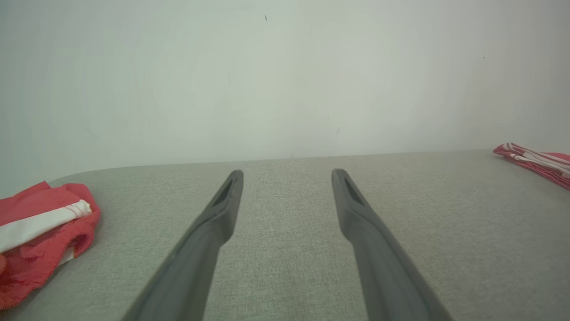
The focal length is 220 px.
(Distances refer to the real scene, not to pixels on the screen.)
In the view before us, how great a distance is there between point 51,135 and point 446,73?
0.961m

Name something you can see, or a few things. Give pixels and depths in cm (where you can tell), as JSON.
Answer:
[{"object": "pale wall", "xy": [285, 80], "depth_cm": 48.4}, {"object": "white band", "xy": [40, 232]}]

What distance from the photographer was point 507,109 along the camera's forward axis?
0.612 m

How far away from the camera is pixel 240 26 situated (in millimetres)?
427

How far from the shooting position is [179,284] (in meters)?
0.055

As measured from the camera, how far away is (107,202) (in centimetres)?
26.9

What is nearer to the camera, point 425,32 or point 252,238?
point 252,238

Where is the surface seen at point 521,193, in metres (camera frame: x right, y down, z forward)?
(0.350, 0.036, 0.299)

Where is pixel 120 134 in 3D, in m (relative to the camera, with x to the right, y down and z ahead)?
(-0.378, -0.081, 0.476)

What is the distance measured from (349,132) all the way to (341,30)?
0.238 m

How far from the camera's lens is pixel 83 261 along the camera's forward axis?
0.617 feet

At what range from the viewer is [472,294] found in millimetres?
169

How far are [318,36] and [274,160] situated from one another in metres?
0.295

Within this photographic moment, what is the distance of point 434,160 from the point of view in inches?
15.83

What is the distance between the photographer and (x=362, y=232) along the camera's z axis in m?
0.074

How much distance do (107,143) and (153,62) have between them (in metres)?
0.219

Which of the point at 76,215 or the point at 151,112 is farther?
the point at 151,112
